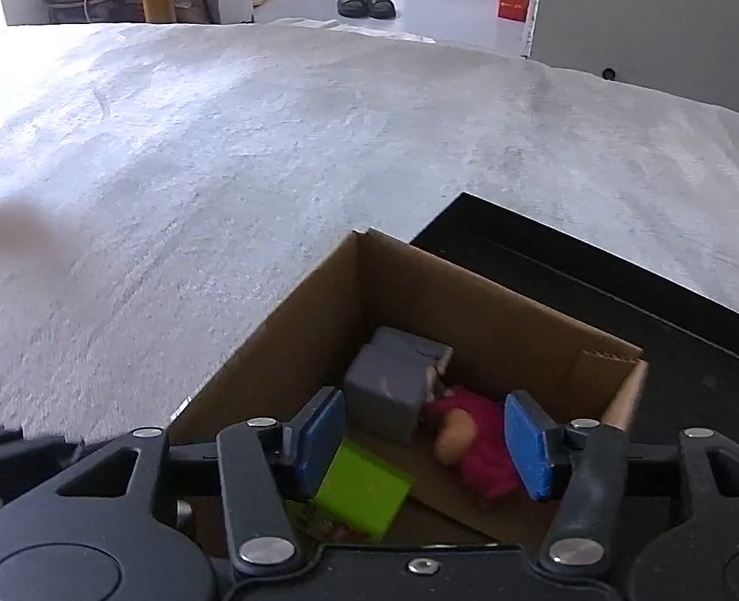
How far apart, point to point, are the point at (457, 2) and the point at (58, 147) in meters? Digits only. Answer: 2.022
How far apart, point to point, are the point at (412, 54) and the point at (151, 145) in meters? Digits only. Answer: 0.354
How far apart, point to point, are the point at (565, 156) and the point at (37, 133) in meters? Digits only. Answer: 0.622
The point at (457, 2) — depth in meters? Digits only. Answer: 2.019
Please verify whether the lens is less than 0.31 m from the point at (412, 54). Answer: no
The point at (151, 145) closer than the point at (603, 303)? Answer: no
